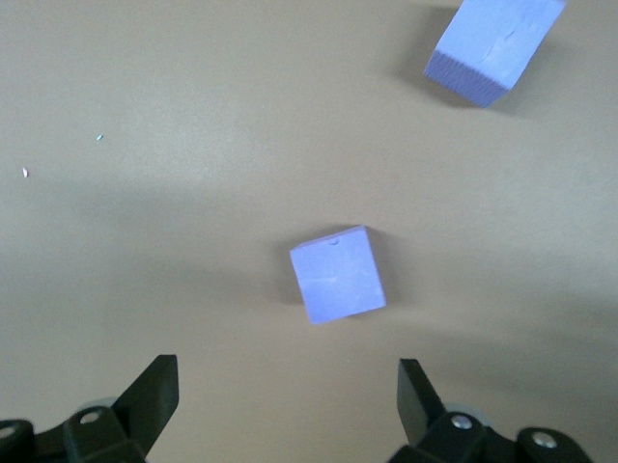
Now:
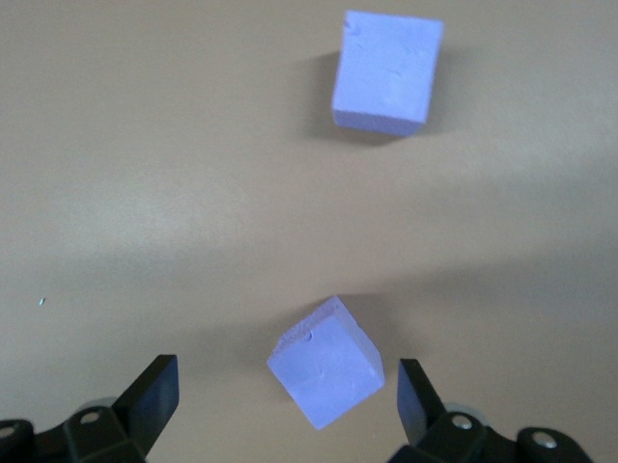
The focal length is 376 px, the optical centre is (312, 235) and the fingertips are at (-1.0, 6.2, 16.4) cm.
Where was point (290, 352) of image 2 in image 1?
[313, 249]
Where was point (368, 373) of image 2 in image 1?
[374, 291]
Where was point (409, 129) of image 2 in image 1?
[490, 96]
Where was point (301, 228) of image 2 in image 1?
[357, 155]
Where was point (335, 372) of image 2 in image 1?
[346, 280]
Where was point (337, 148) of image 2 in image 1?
[416, 94]
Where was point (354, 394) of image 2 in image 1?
[356, 304]
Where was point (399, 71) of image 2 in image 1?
[506, 35]
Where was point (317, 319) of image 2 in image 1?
[345, 232]
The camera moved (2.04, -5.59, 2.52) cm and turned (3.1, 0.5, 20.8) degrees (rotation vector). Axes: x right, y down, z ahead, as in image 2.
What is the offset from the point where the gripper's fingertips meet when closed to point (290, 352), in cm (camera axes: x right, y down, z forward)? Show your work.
In image 1: (313, 249)
Lens distortion: small
With the camera's turn undone = (313, 249) rotated by (-3.1, -0.5, -20.8) degrees = (318, 268)
Shift in y = 268 - 352 = -84 px
Pixels from centre = 268 - 235 = 33 px
Depth = (focal length * move down - pixels from centre * move ahead) / shift = (376 * (-5.59) - 33 * 2.52) / (-84) = (-2101.84 - 83.16) / (-84) = -2185 / (-84) = 26.0 cm
Right of the camera = (x - centre x) * depth / focal length = (290 - 312) * 26.0 / 376 = -1.5 cm
Down from the camera = (y - centre y) * depth / focal length = (352 - 235) * 26.0 / 376 = 8.1 cm
Offset = (right, down, depth) - fingertips = (-1.5, 8.1, 26.0) - (-1.0, 6.2, 16.4) = (-0.5, 1.9, 9.6) cm
Is that point where the fingertips would close? no
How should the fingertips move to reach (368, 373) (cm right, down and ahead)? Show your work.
In image 1: (374, 291)
Lens distortion: small
With the camera's turn undone = (374, 291) rotated by (-3.1, -0.5, -20.8) degrees = (391, 286)
Shift in y = 286 - 373 = -87 px
Pixels from centre = 286 - 235 = 51 px
Depth = (focal length * move down - pixels from centre * move ahead) / shift = (376 * (-5.59) - 51 * 2.52) / (-87) = (-2101.84 - 128.52) / (-87) = -2230.36 / (-87) = 25.6 cm
Right of the camera = (x - centre x) * depth / focal length = (368 - 312) * 25.6 / 376 = 3.8 cm
Down from the camera = (y - centre y) * depth / focal length = (373 - 235) * 25.6 / 376 = 9.4 cm
Offset = (right, down, depth) - fingertips = (3.8, 9.4, 25.6) - (-1.0, 6.2, 16.4) = (4.8, 3.2, 9.2) cm
Is that point where the fingertips would close? no
